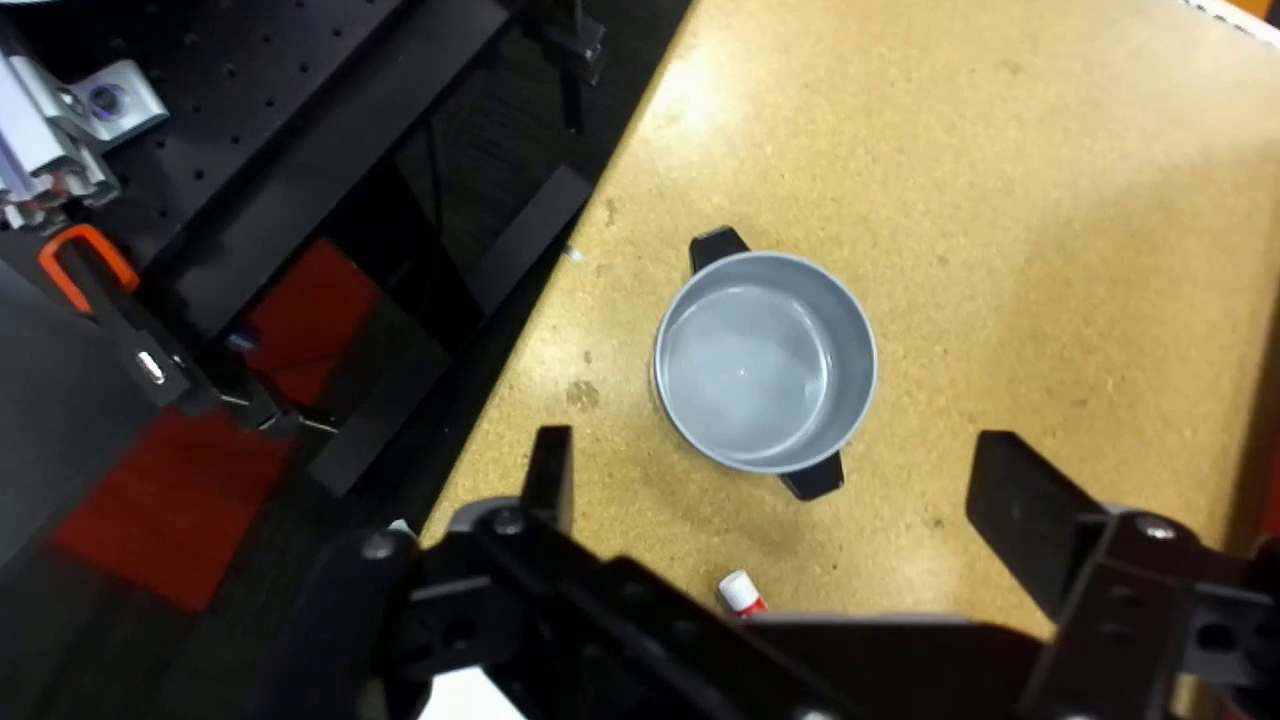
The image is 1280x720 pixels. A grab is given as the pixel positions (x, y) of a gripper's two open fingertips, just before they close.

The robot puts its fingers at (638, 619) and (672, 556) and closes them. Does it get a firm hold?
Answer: No

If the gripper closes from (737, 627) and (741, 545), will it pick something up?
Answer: Yes

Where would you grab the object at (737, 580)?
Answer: [[737, 551], [741, 621]]

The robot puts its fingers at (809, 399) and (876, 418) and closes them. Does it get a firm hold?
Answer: Yes

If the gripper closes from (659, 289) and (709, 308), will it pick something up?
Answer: Yes

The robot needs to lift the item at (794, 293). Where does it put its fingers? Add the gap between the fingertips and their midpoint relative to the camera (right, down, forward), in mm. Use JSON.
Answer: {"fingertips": [[811, 336], [868, 304]], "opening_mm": 42, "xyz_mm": [122, -26, 446]}

